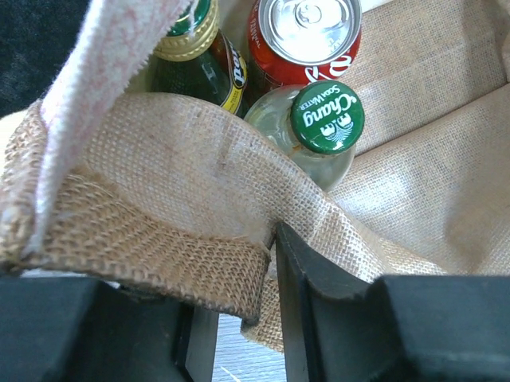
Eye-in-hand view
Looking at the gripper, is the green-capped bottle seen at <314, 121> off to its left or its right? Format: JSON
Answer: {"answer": "right"}
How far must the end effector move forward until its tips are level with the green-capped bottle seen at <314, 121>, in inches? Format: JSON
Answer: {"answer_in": 1.5}
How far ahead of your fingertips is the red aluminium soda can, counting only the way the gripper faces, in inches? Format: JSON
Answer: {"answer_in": 3.0}
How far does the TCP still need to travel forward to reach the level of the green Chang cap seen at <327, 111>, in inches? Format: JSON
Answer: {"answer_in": 1.6}
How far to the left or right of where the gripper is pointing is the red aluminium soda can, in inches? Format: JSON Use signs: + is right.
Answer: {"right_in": 1.0}
